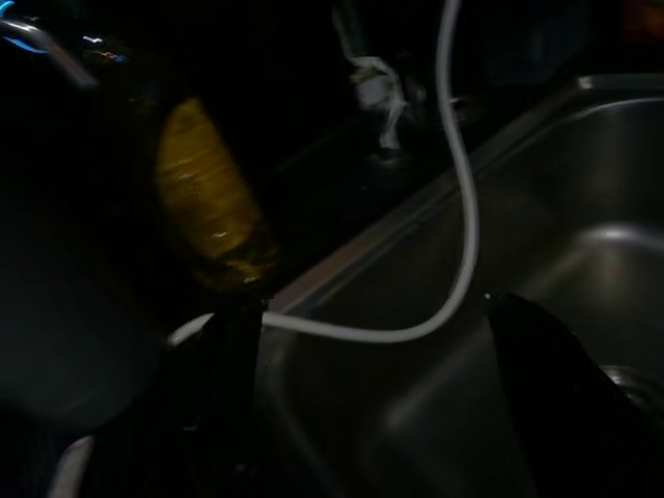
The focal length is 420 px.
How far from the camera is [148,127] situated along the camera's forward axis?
30.0 cm

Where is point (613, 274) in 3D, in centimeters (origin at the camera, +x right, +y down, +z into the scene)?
(33.3, 3.1, 49.9)

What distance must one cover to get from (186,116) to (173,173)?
4.5 cm

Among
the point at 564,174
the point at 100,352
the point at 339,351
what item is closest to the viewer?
the point at 100,352

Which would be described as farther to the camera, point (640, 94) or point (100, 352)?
point (640, 94)

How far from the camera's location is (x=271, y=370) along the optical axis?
12.71 inches

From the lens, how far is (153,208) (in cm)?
33.3

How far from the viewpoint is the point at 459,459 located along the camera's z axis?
15.84 inches

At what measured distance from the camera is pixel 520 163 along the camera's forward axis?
45.8cm

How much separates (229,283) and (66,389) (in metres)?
0.147

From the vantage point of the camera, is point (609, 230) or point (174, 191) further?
point (609, 230)

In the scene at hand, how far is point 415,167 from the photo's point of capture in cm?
43.5

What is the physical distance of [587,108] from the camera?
1.526 ft

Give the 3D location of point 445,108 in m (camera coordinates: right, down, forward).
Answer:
(0.103, -0.133, 0.394)

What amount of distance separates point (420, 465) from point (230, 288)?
9.76 inches

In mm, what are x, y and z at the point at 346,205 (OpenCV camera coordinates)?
(10, -43, 420)

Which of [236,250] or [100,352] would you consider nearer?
[100,352]

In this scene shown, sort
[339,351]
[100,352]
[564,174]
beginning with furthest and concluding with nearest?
[564,174] > [339,351] > [100,352]

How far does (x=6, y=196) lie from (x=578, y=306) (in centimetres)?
53.7

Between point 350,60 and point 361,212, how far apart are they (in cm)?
14.2

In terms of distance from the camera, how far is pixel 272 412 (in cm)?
28.6

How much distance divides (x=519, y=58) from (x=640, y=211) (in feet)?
0.756

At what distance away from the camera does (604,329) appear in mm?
457
